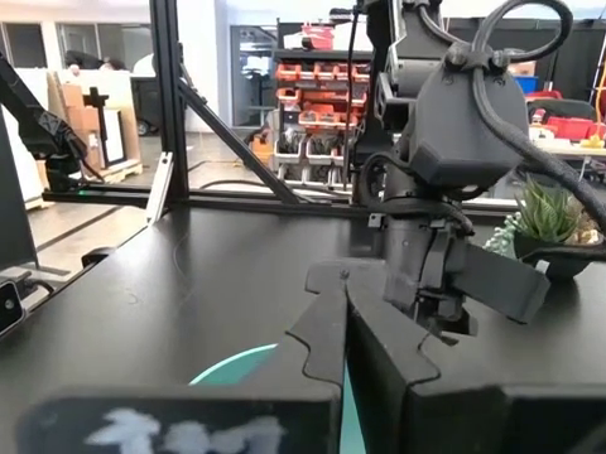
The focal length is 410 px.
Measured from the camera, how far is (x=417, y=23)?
1.142ft

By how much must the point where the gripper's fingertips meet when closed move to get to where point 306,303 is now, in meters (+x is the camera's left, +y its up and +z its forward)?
(0.007, -0.066, 0.347)

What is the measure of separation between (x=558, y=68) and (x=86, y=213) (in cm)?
424.8

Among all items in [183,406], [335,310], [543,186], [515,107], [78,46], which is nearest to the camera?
[183,406]

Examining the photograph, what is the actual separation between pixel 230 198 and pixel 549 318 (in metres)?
0.559

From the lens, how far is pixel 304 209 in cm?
75.1

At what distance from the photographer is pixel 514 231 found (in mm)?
530

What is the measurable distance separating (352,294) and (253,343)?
31.2cm

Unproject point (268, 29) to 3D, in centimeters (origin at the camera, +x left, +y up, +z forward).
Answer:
(38.1, 216.0, 445.0)

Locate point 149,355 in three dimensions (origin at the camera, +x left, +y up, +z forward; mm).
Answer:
(139, -116, 366)

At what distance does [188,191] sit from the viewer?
2.599 ft

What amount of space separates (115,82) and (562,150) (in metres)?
3.377

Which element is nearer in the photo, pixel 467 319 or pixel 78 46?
pixel 467 319

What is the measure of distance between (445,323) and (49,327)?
0.372m

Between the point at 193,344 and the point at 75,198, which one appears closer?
the point at 193,344

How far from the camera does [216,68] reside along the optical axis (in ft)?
14.901

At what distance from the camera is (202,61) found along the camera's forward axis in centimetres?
451.8

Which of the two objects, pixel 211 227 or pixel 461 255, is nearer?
pixel 461 255

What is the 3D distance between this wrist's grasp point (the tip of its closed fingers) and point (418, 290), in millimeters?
176

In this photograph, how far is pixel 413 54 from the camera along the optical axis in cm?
31.9

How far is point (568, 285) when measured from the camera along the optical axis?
50.8cm

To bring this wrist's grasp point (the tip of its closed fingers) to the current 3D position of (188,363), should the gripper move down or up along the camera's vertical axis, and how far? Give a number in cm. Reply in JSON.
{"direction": "down", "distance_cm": 10.1}

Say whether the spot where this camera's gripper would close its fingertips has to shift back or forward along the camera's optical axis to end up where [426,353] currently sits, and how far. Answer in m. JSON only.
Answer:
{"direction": "back", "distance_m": 0.043}

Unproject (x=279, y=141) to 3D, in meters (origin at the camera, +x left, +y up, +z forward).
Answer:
(0.139, 0.503, 2.415)

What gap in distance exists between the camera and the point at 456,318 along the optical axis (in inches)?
11.62

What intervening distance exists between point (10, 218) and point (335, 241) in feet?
7.613

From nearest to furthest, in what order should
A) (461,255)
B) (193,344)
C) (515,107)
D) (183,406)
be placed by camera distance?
(183,406) < (515,107) < (461,255) < (193,344)
